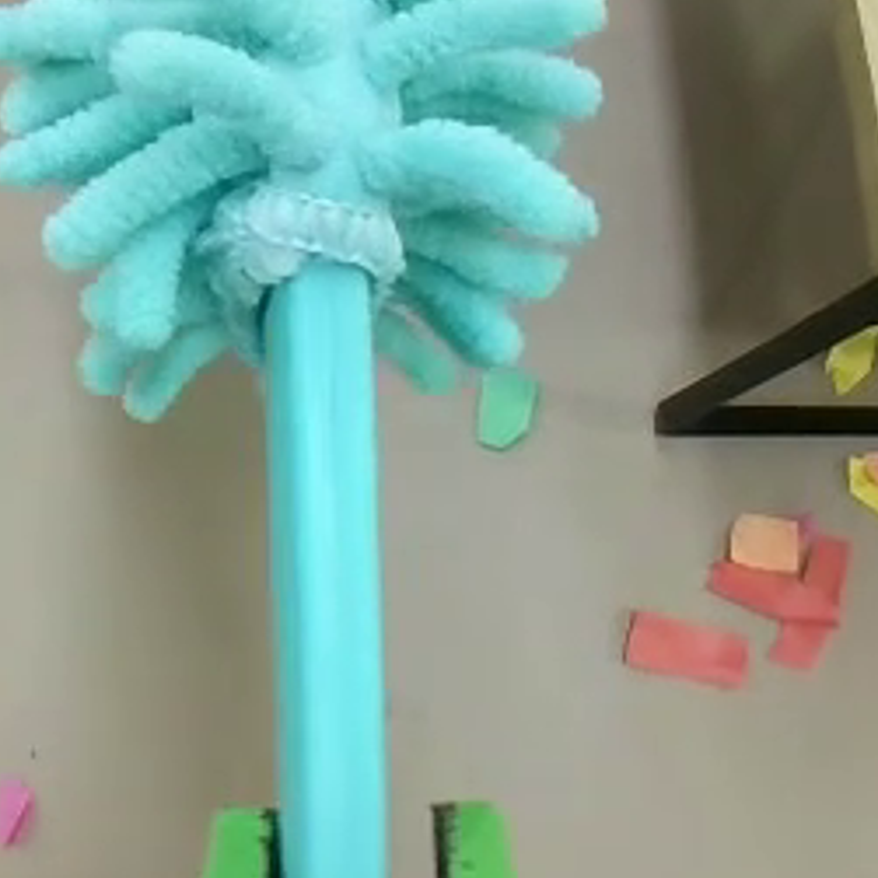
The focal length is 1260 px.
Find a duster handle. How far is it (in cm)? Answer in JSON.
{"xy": [327, 655], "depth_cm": 12.6}
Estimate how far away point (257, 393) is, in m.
0.427
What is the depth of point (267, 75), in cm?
12.4
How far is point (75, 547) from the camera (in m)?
0.416
